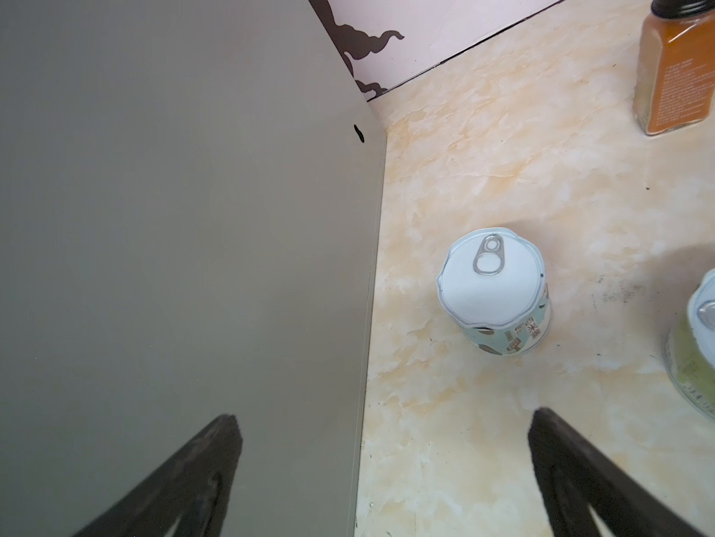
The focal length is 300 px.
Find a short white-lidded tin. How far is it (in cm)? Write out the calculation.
Pixel: (492, 286)
Endpoints: (440, 300), (546, 284)
Apparent span = √((546 − 440)² + (300 − 284)²) = 107 px
Physical span ≈ 7.1 cm
Depth = focal length × physical span ÷ apparent span = 300 × 7.1 ÷ 107 = 19.9 cm
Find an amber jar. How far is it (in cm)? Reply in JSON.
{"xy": [688, 30], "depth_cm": 20.0}
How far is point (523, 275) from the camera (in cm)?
20.3
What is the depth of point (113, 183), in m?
0.139
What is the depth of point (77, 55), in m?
0.137
